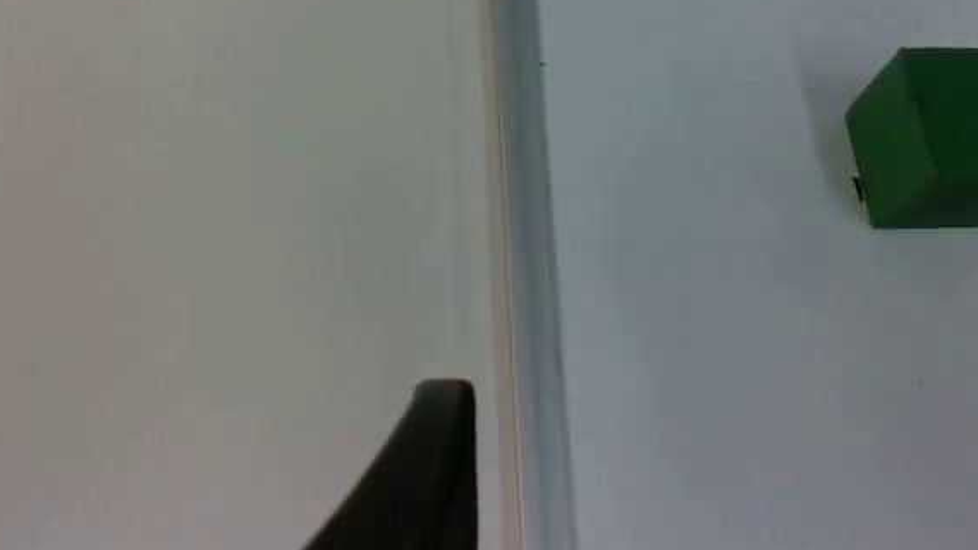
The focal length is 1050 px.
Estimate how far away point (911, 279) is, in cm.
39.4
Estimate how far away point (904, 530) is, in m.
0.35
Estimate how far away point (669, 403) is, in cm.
35.9
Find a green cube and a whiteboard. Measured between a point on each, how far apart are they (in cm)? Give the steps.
Green cube: at (947, 126), depth ≈ 35.9 cm
Whiteboard: at (757, 373), depth ≈ 36.8 cm
Gap in the image plane ≈ 10.6 cm
Depth gap = 36.8 - 35.9 = 0.9 cm
Distance = √(gap in the image plane² + depth gap²) = √(10.6² + 0.9²) = 10.6 cm
